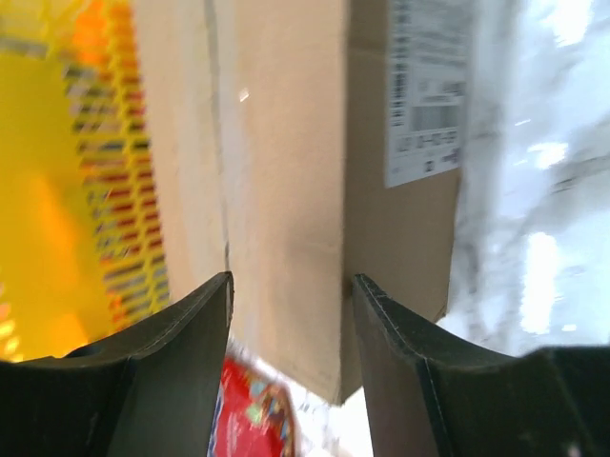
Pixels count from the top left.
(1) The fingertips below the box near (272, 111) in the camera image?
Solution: Yes.
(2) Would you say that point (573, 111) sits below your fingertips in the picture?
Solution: No.
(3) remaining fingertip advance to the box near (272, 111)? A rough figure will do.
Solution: The box near (272, 111): 2 in.
